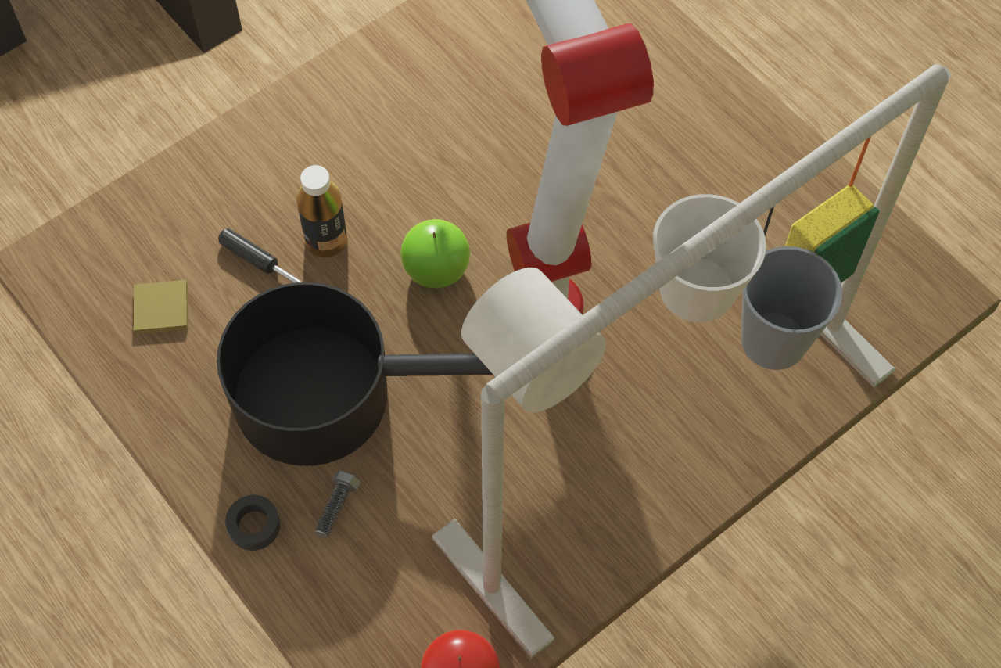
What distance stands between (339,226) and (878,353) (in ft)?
1.976

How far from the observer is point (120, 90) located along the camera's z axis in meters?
2.974

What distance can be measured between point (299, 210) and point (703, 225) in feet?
1.781

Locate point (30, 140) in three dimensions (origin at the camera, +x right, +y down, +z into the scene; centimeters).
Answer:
(-90.6, -37.3, 291.7)

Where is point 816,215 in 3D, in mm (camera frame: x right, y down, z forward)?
(274, -103, 1312)

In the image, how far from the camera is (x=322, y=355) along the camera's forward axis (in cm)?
164.1

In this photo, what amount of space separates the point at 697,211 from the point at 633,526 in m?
0.434

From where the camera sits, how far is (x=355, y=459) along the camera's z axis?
62.55 inches

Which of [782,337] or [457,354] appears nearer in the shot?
[782,337]

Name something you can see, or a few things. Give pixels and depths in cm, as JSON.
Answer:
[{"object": "pot", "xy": [314, 372], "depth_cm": 163.1}, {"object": "screwdriver", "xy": [252, 253], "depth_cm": 168.1}]

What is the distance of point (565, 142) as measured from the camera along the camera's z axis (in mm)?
1251

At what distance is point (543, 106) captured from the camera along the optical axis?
1803 mm

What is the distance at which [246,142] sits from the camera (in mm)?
1776

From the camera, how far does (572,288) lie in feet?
5.402

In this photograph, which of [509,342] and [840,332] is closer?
[509,342]

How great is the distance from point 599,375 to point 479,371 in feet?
0.571

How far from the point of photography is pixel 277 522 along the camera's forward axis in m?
1.535

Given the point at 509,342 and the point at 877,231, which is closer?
the point at 509,342
